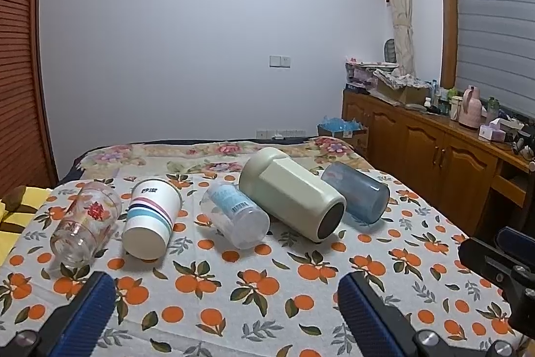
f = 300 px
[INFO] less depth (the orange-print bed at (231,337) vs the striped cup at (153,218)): the orange-print bed
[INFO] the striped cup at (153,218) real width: 5.6 centimeters
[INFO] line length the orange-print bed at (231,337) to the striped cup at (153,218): 15.4 centimeters
